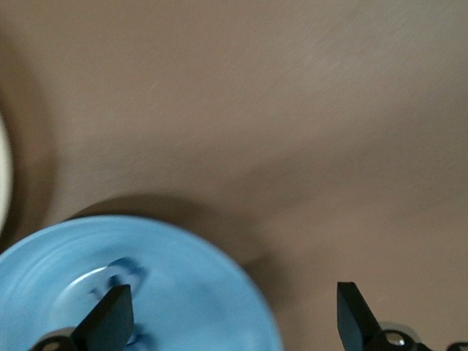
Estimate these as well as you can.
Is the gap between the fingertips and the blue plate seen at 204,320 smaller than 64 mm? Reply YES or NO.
NO

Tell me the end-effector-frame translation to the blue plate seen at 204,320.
left: 24 mm, down: 52 mm, forward: 60 mm

